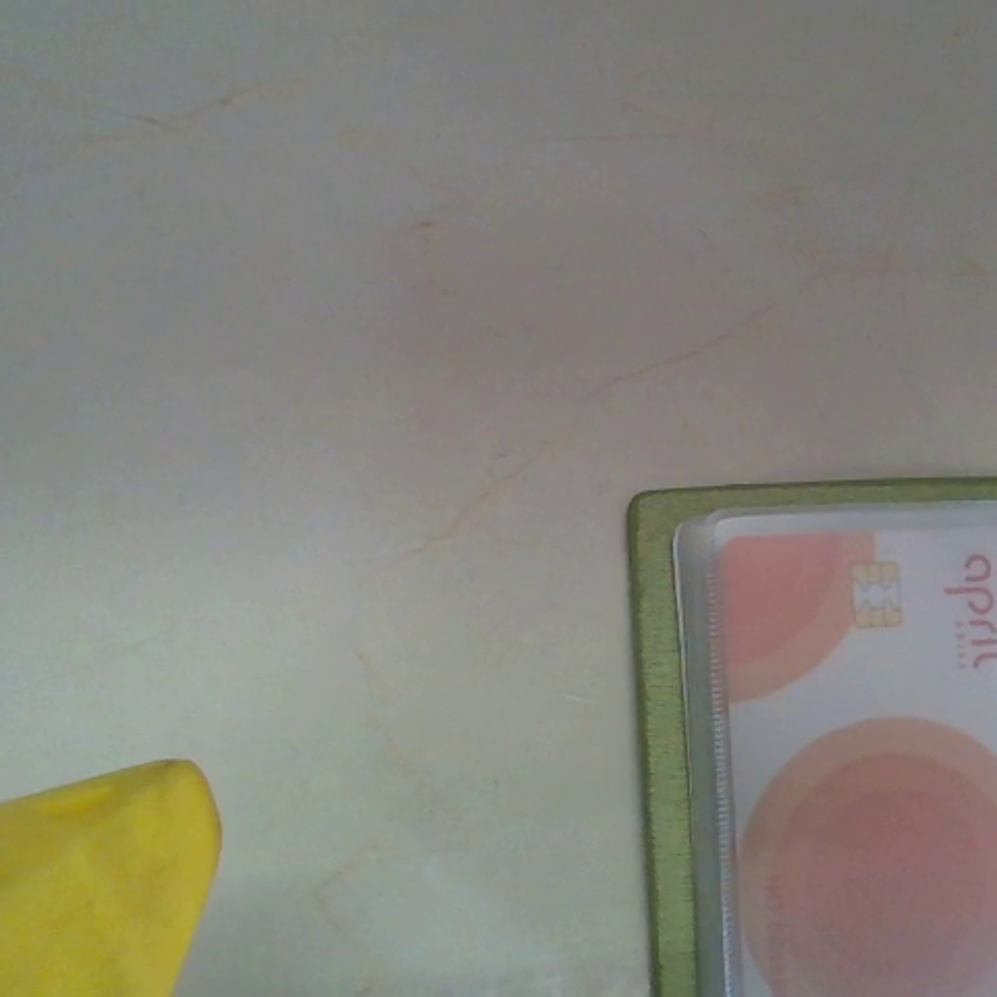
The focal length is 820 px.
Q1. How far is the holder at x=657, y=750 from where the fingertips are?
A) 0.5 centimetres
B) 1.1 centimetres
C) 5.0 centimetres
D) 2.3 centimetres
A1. C) 5.0 centimetres

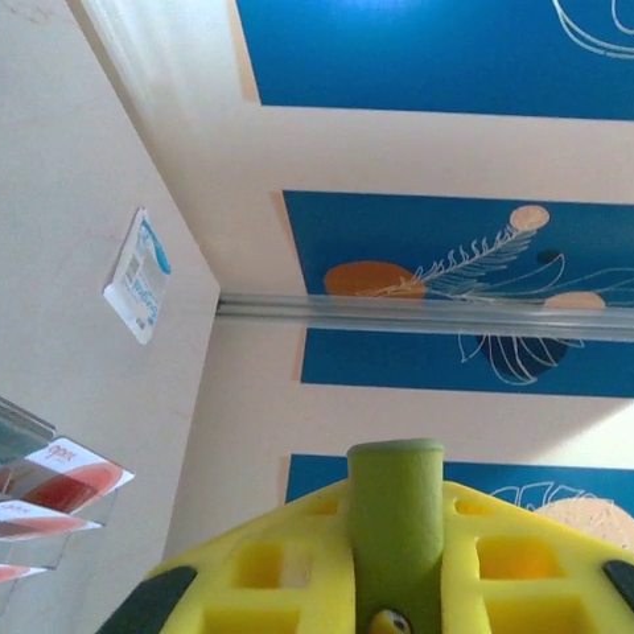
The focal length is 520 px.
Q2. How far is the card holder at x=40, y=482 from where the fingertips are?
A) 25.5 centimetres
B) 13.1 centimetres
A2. A) 25.5 centimetres

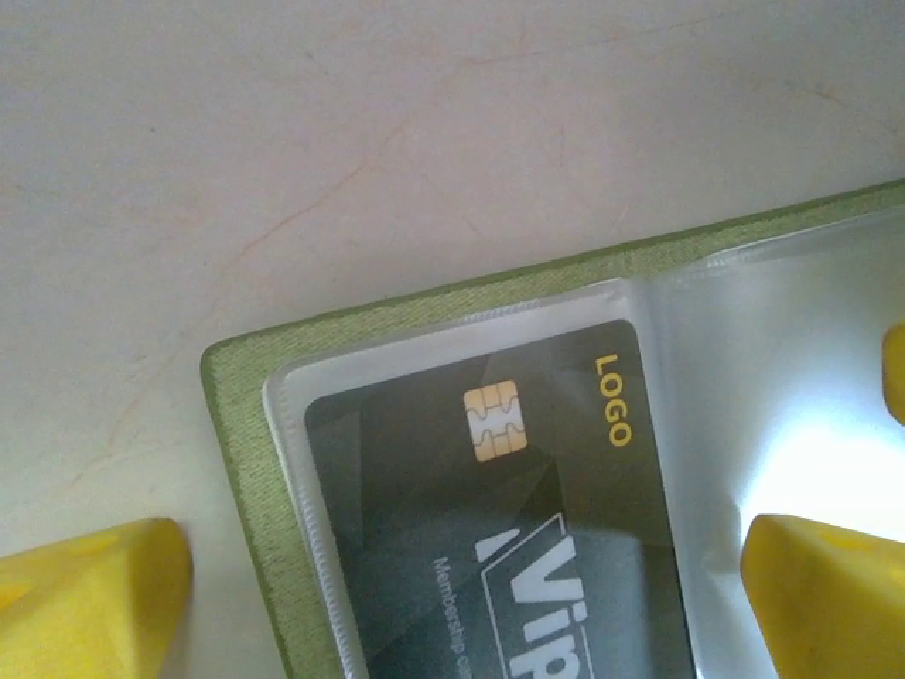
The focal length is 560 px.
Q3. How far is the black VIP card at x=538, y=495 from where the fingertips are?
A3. 1.7 centimetres

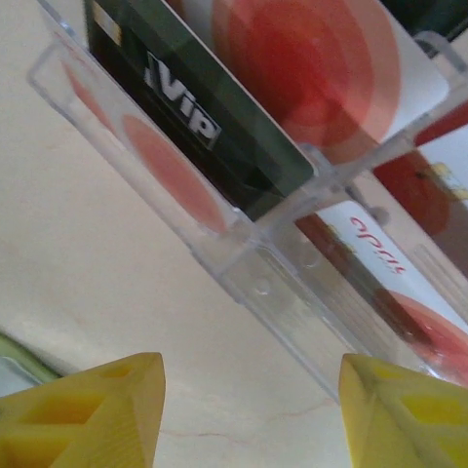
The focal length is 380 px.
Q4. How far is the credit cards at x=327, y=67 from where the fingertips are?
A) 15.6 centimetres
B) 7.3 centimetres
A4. B) 7.3 centimetres

